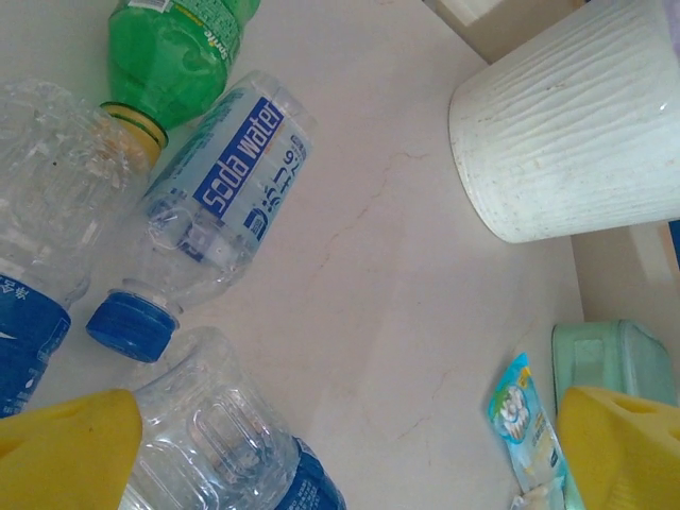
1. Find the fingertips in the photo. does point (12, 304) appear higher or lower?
Point (12, 304) is higher in the photo.
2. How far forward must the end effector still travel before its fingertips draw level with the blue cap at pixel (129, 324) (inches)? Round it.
Close to 3 inches.
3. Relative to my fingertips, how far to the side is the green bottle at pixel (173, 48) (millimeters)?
Just about 80 millimeters to the left.
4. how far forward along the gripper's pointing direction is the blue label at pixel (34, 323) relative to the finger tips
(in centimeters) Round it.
4 centimeters more.
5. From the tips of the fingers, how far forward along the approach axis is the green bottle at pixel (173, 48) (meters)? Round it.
About 0.15 meters, forward only.
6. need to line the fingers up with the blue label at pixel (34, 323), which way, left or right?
For the blue label at pixel (34, 323), it's left.
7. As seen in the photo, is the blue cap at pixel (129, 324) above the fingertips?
Yes.
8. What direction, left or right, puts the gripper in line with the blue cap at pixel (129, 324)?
Confirmed: left.
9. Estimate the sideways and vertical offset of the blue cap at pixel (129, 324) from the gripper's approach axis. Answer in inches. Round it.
Move the gripper 3 inches to the left and 1 inch down.
